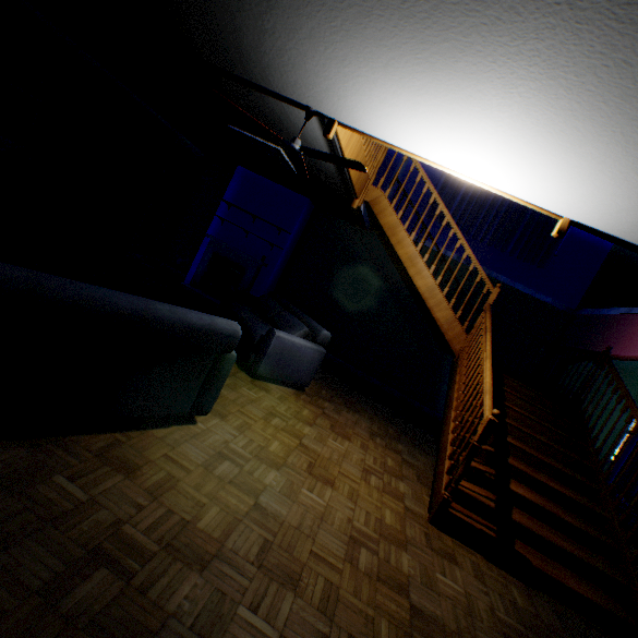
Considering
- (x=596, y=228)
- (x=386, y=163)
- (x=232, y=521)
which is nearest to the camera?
(x=232, y=521)

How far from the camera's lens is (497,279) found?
7.88m

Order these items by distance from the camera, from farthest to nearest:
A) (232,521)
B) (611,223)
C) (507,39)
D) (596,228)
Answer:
(596,228) > (611,223) > (232,521) > (507,39)

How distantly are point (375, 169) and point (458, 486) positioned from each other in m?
5.20

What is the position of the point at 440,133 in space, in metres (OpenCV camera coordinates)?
(1.03, -1.57, 2.93)

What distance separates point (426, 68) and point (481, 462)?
13.8 ft

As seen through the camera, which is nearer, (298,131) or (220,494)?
(220,494)

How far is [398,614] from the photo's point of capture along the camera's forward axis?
7.27ft

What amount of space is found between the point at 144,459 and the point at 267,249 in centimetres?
652

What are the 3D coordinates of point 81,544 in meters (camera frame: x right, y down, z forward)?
(-1.15, 1.09, 1.72)

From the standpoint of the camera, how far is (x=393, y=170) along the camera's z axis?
8356 mm

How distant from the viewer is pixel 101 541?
1.78m

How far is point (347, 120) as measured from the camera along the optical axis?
3.53 metres

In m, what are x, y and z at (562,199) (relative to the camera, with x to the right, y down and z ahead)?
(2.09, -1.03, 2.94)

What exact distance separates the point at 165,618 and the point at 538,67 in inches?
130

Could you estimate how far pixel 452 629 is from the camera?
90.6 inches

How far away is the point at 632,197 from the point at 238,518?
11.7 ft

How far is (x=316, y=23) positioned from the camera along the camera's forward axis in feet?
7.89

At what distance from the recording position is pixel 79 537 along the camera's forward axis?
1.75 m

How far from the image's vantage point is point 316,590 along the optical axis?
6.89ft

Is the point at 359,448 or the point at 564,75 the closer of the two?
the point at 564,75

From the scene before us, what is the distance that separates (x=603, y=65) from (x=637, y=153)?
711 mm
